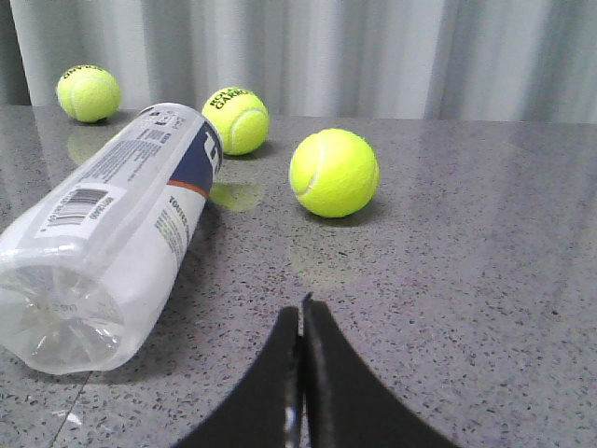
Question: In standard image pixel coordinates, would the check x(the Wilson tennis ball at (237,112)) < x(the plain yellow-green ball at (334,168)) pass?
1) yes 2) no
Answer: 1)

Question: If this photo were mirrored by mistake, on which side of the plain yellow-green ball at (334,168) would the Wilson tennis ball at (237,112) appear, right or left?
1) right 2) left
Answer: 1)

